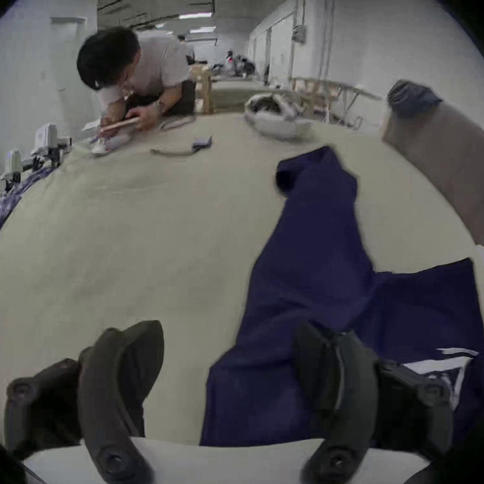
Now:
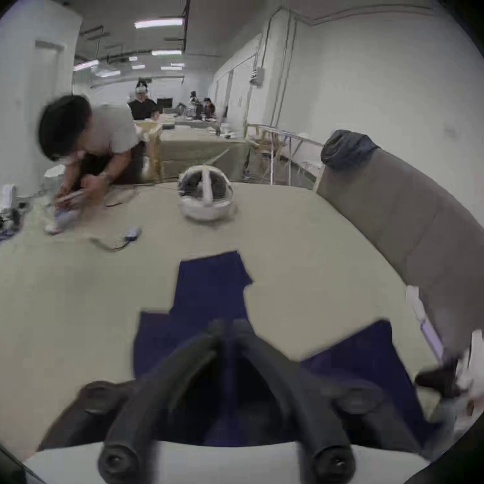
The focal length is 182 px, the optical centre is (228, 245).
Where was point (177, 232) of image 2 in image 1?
[255, 144]
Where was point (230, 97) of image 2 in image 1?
[271, 55]
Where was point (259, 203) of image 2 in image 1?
[332, 135]
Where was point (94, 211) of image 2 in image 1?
[149, 135]
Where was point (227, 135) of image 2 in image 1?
[278, 86]
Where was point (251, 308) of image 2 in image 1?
[360, 219]
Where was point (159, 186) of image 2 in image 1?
[220, 115]
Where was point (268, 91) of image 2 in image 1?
[312, 47]
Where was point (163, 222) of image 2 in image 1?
[235, 137]
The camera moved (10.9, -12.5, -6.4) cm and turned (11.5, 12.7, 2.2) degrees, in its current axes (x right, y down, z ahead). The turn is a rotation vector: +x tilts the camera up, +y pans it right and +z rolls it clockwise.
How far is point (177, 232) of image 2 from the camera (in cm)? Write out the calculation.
Same point in image 1: (255, 144)
Lens distortion: too large to triangulate
Depth by eye ≈ 51.2 cm
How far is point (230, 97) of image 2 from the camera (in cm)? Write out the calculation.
Same point in image 1: (271, 55)
Lens distortion: too large to triangulate
Depth by eye ≈ 433.3 cm
